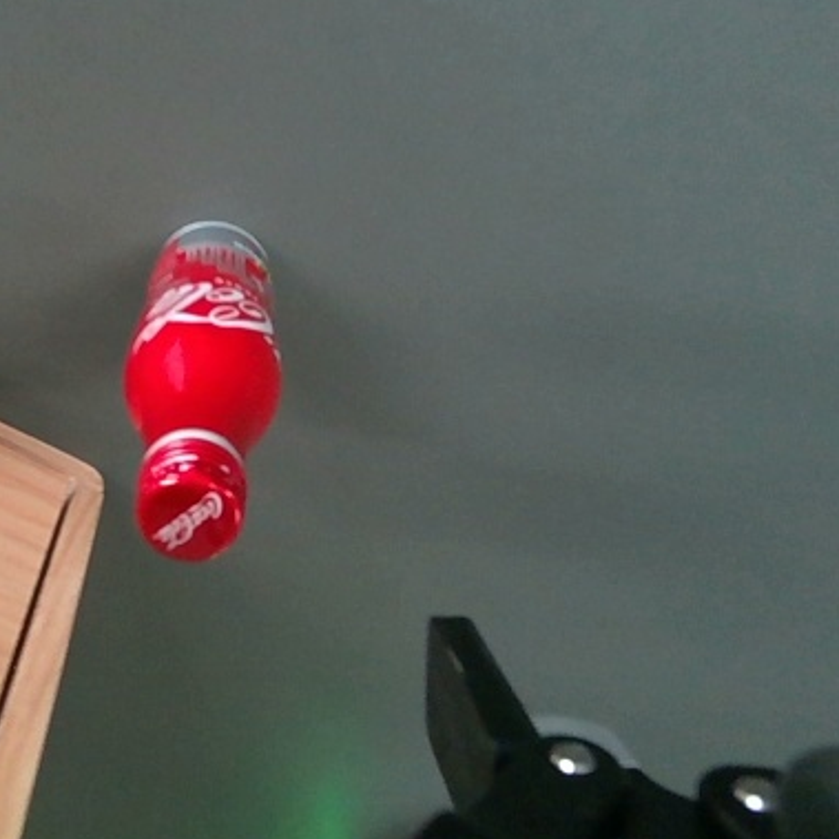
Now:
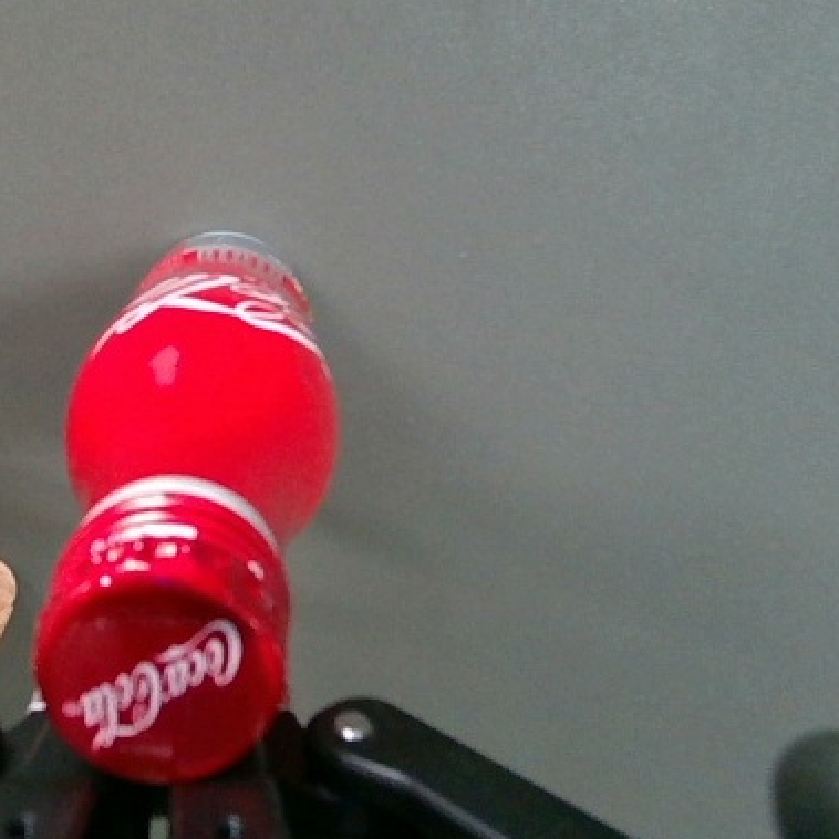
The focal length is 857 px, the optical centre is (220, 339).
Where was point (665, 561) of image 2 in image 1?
[552, 399]
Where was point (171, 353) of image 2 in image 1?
[176, 351]
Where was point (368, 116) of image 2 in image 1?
[291, 125]
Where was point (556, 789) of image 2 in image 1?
[500, 564]
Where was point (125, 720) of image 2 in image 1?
[178, 537]
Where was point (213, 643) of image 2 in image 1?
[209, 502]
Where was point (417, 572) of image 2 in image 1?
[377, 431]
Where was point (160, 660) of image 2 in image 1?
[189, 512]
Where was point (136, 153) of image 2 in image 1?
[133, 177]
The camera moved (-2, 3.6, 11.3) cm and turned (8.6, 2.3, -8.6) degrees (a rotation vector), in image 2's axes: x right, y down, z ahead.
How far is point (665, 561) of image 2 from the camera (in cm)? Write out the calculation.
Same point in image 1: (552, 399)
Lens distortion: small
Without the rotation = (552, 399) rotated by (-8.6, -2.3, 8.6) degrees = (499, 576)
Parallax in x = 499 − 665 = -166 px
Pixels from centre = 499 − 220 = 279 px
Depth = (focal length × move right − pixels from centre × move ahead) ÷ parallax = (857 × (-2) − 279 × 11.3) ÷ (-166) = (-1714 − 3152.7) ÷ (-166) = -4866.7 ÷ (-166) = 29.3 cm
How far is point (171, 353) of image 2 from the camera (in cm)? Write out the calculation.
Same point in image 1: (176, 351)
Lens distortion: small
Without the rotation = (176, 351) rotated by (-8.6, -2.3, 8.6) degrees = (130, 471)
Parallax in y = 471 − 353 = 118 px
Pixels from centre = 471 − 339 = 132 px
Depth = (focal length × move down − pixels from centre × move ahead) ÷ parallax = (857 × 3.6 − 132 × 11.3) ÷ 118 = (3085.2 − 1491.6) ÷ 118 = 1593.6 ÷ 118 = 13.5 cm
